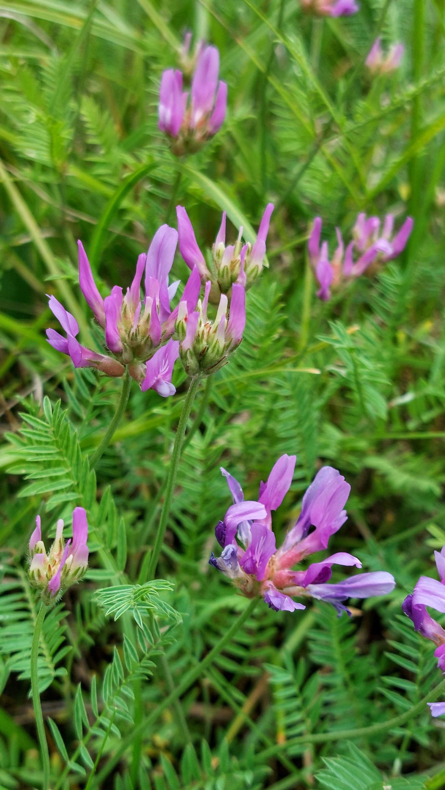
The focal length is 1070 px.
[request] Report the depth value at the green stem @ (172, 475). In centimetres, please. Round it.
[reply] Approximately 18 cm.
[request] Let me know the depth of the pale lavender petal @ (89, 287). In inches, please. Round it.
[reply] Looks like 7 in.
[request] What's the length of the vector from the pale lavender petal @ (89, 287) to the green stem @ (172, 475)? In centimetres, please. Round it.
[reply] The distance is about 4 cm.
